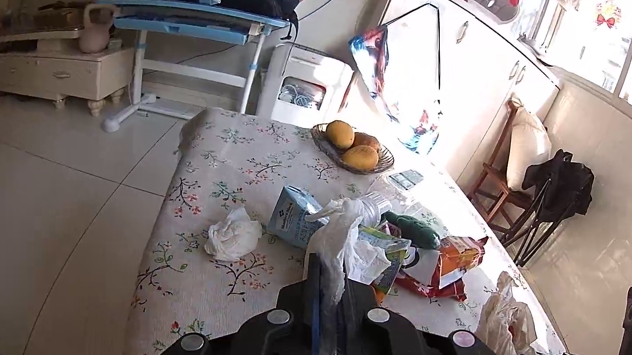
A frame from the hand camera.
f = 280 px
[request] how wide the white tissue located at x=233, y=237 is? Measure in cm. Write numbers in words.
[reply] Three centimetres
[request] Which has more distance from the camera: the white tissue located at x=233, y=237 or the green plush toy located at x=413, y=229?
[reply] The green plush toy
